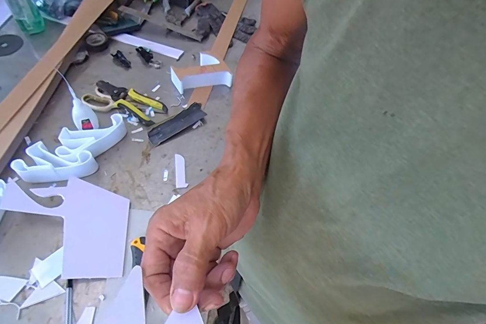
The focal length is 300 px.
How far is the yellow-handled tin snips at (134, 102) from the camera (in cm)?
66.8
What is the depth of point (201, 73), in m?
0.681
